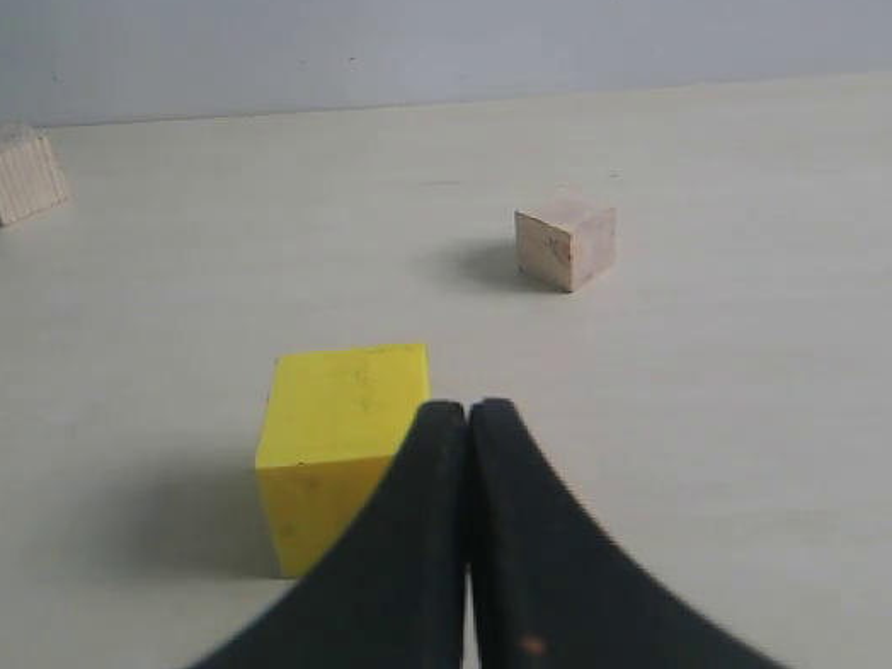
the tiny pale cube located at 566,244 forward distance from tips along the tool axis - 12.1 in
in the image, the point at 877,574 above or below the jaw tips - below
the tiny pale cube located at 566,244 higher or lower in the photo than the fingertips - higher
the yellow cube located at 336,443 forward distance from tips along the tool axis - 5.9 in
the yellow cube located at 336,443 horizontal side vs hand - left
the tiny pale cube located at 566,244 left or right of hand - right
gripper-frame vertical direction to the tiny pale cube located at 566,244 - down
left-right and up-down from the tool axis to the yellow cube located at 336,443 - 1.6 in to the left, then 3.9 in down
